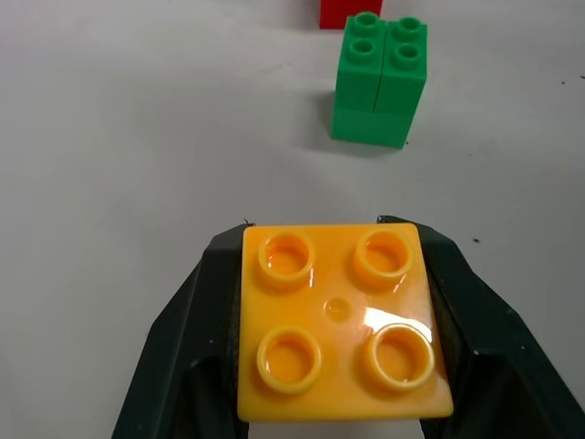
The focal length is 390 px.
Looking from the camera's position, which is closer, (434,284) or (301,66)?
(434,284)

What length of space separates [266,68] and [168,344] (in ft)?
0.529

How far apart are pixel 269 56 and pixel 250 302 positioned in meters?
0.159

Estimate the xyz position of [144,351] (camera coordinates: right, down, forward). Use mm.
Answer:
(-23, 21, 62)

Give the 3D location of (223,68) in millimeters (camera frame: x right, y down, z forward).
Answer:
(-34, -76, 193)

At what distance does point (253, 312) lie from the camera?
0.069 metres

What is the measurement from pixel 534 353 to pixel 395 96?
105 millimetres

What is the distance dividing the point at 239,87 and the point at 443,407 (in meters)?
0.162

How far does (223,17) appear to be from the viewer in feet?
0.696

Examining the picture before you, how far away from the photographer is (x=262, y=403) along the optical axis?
6.2 cm

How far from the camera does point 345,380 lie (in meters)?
0.063

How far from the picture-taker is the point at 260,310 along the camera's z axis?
0.227 ft

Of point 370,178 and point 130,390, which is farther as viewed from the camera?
point 370,178

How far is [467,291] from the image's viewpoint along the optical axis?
0.069m

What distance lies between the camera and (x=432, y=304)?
0.071 m

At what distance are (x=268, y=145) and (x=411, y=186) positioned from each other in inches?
2.41

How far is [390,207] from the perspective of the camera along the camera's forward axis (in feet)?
0.496

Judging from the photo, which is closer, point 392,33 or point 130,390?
point 130,390

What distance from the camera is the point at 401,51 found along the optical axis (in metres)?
0.139

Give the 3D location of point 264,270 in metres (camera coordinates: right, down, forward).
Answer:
(-0.005, 0.009, 0.069)

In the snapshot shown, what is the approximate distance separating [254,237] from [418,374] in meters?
0.037
